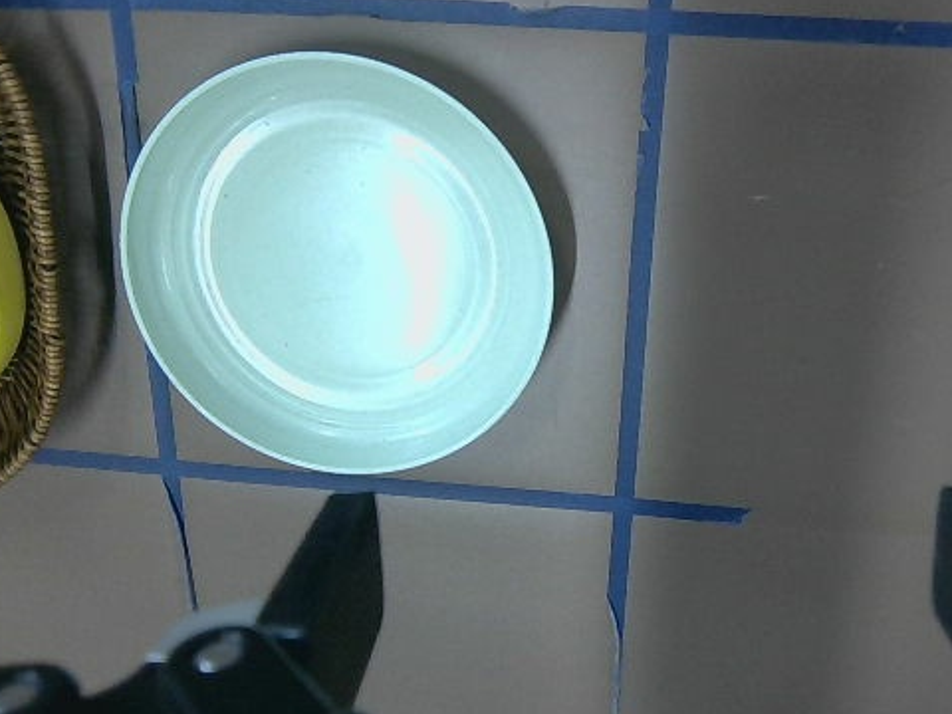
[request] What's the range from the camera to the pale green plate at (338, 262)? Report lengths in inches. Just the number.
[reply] 17.1
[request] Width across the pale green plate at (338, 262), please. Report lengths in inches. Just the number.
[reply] 7.8
